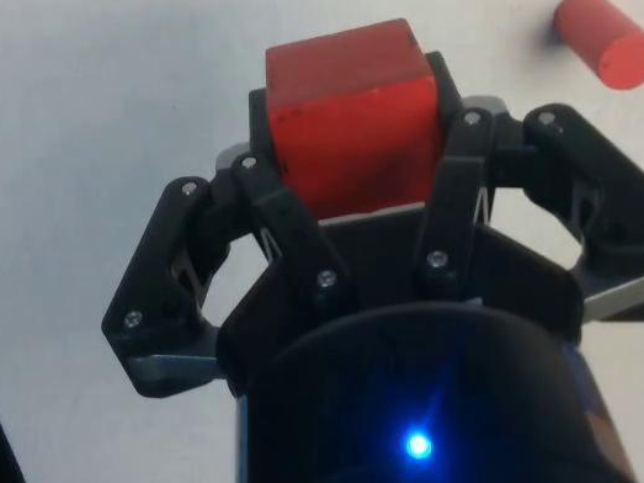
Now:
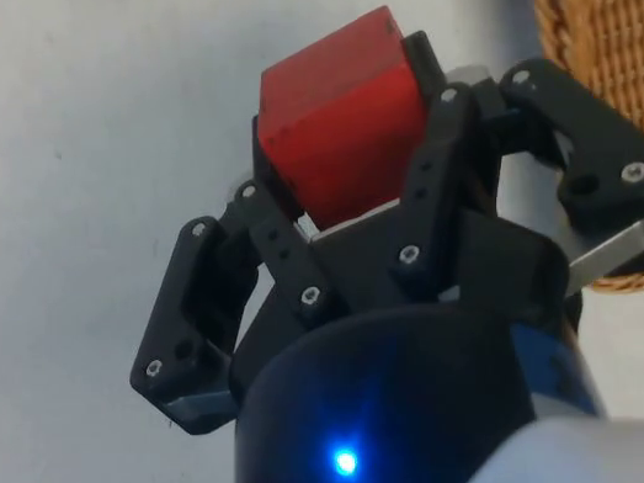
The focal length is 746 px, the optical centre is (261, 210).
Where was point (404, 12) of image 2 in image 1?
out of view
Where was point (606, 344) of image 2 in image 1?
out of view
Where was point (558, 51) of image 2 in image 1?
out of view
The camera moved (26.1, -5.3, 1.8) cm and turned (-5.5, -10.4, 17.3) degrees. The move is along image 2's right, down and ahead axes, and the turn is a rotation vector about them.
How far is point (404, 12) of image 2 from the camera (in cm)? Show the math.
Same point in image 1: out of view, so can't triangulate
Estimated depth ≈ 37.6 cm
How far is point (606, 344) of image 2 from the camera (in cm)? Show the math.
Same point in image 1: out of view, so can't triangulate
Estimated depth ≈ 54.3 cm
